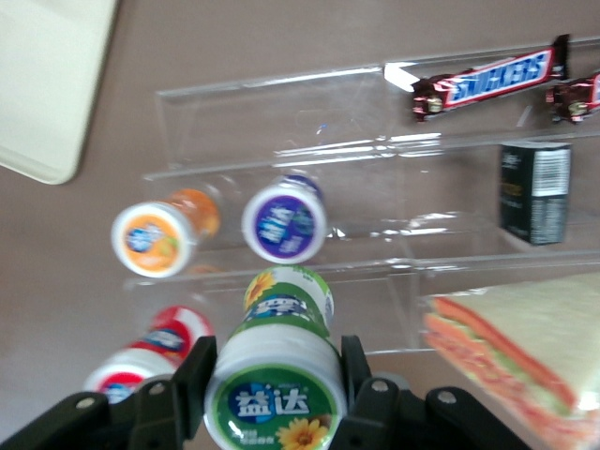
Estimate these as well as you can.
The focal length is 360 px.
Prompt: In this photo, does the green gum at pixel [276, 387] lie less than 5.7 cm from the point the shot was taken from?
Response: No

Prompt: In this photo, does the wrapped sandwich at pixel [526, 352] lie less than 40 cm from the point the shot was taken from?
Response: Yes

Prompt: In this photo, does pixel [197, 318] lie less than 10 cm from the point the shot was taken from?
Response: No

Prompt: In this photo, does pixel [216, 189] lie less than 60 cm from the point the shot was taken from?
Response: Yes

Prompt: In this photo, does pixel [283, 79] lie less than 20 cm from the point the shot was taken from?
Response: No

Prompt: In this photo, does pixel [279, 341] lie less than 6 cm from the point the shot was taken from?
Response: No

